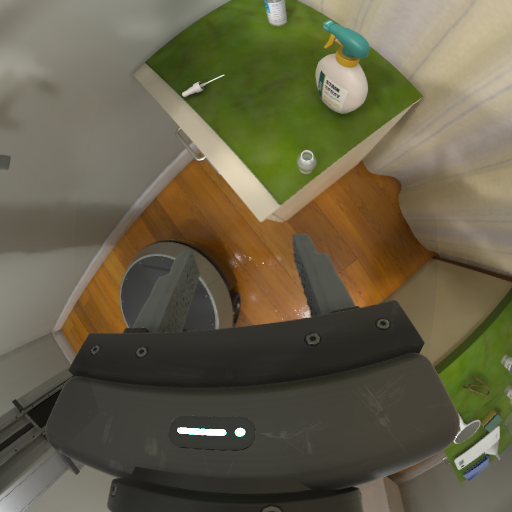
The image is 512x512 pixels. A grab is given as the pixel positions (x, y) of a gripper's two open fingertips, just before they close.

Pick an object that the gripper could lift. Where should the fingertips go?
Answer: [[198, 100], [201, 76]]

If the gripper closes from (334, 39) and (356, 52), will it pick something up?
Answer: No

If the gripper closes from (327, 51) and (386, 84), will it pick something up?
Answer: No

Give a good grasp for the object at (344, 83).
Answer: [[318, 31], [366, 67]]

